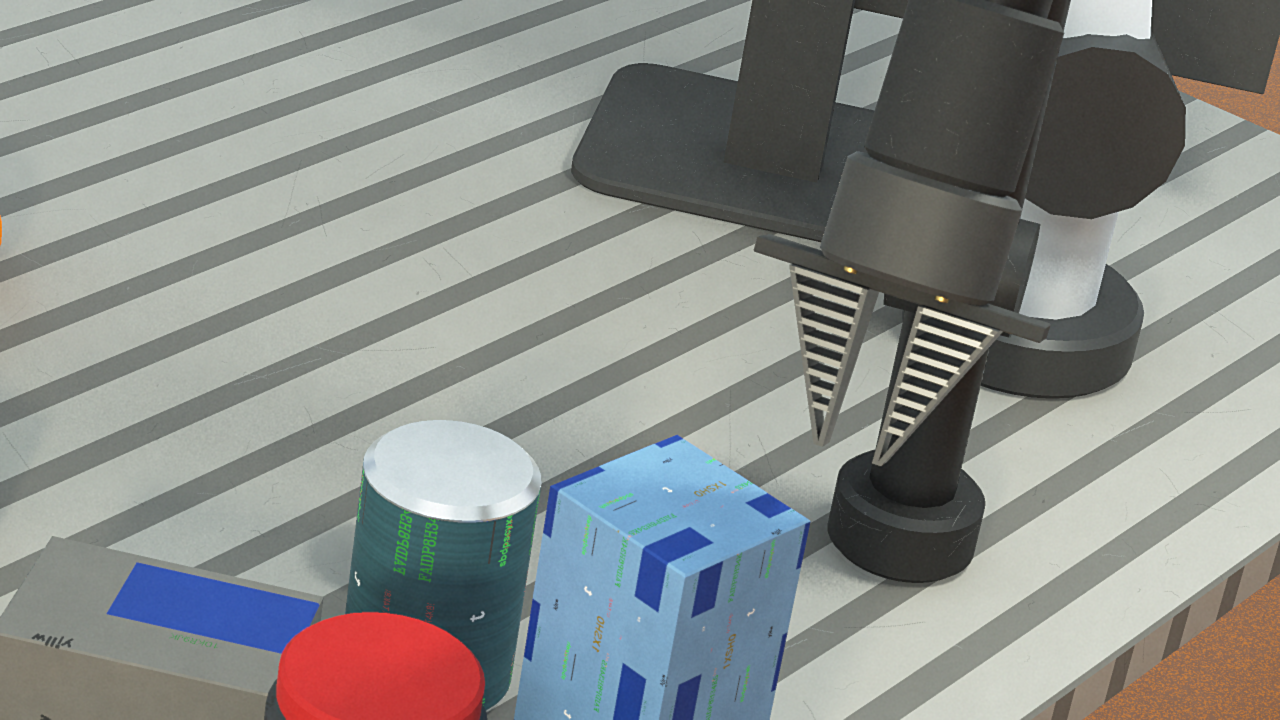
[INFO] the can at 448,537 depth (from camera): 1.3 metres.
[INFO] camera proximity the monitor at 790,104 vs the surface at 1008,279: The surface at 1008,279.
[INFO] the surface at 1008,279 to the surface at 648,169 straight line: 0.4 metres.
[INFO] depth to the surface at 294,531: 1.4 metres.
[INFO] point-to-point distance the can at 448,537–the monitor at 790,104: 0.6 metres.
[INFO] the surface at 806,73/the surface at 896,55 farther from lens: The surface at 806,73.
